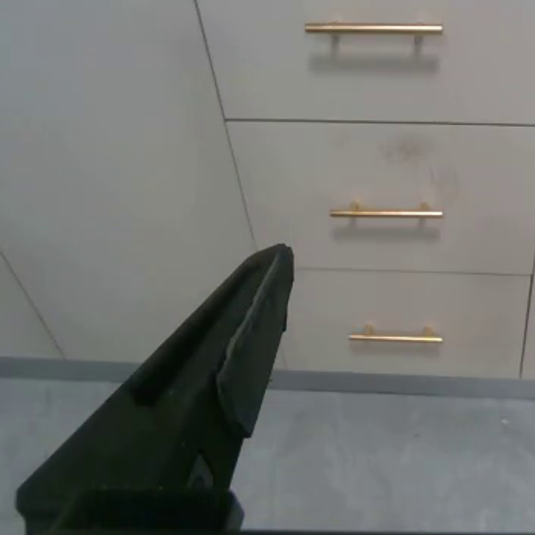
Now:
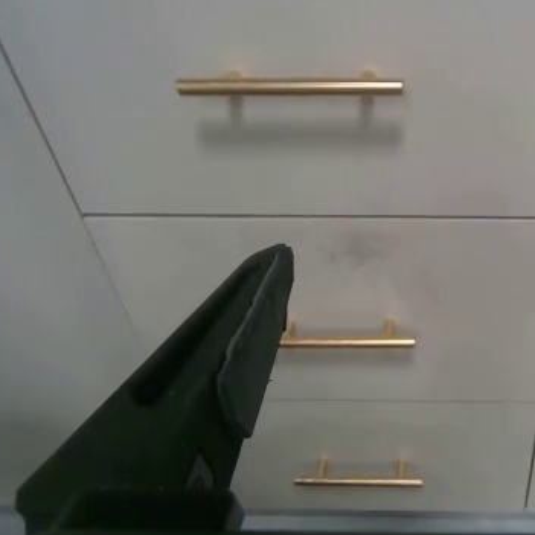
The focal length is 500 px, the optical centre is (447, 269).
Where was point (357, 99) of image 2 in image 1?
[412, 38]
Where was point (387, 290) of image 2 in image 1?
[423, 178]
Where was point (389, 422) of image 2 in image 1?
[419, 292]
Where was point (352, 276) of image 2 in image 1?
[400, 167]
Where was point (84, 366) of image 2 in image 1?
[208, 237]
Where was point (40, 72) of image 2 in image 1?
[221, 19]
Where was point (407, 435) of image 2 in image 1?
[432, 304]
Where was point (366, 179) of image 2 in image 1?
[414, 94]
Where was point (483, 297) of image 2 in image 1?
[489, 186]
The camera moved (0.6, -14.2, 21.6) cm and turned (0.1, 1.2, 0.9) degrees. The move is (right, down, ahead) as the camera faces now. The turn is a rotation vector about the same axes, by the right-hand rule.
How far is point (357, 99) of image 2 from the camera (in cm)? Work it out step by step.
Match in image 1: (412, 38)
Lens distortion: small
Corrected for the turn = (412, 38) rotated by (-0.1, -1.2, -0.9) degrees = (398, 39)
Shift in y = 39 - 99 = -60 px
Pixels from centre = 39 - 269 = -230 px
Depth = (focal length · move down - pixels from centre · move ahead) / shift = (500 · (-14.2) - (-230) · 21.6) / (-60) = (-7100 - (-4968)) / (-60) = -2132 / (-60) = 35.5 cm
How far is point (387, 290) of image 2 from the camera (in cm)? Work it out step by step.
Match in image 1: (423, 178)
Lens distortion: small
Corrected for the turn = (423, 178) rotated by (-0.1, -1.2, -0.9) degrees = (411, 179)
Shift in y = 179 - 290 = -111 px
Pixels from centre = 179 - 269 = -90 px
Depth = (focal length · move down - pixels from centre · move ahead) / shift = (500 · (-14.2) - (-90) · 21.6) / (-111) = (-7100 - (-1944)) / (-111) = -5156 / (-111) = 46.5 cm
